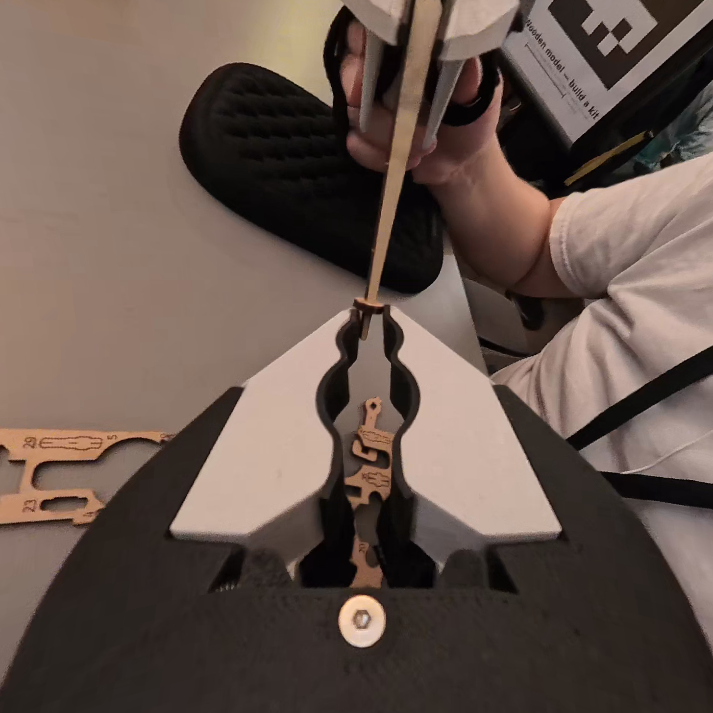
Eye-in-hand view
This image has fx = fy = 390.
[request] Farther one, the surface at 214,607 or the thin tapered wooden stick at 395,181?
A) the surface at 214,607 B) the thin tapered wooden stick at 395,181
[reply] B
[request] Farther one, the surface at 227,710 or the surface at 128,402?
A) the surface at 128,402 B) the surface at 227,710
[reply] A
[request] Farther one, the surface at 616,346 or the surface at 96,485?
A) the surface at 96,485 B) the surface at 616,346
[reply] B
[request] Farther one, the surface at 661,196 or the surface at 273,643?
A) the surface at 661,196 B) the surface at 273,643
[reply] A
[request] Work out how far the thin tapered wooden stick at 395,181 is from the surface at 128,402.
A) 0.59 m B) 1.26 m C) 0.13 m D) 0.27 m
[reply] C
